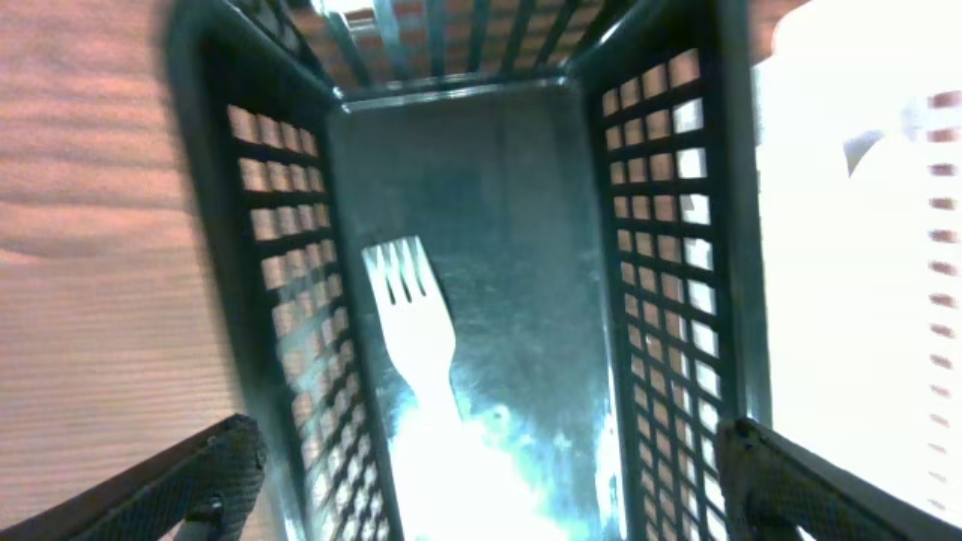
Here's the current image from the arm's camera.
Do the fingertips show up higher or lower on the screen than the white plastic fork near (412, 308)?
lower
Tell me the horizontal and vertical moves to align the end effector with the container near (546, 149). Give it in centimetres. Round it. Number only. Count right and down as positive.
(+2, -3)
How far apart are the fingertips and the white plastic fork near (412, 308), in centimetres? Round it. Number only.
11
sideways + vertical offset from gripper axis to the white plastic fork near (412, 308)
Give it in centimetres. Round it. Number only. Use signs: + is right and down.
(-3, +3)
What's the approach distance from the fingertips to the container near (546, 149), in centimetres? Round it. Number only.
12
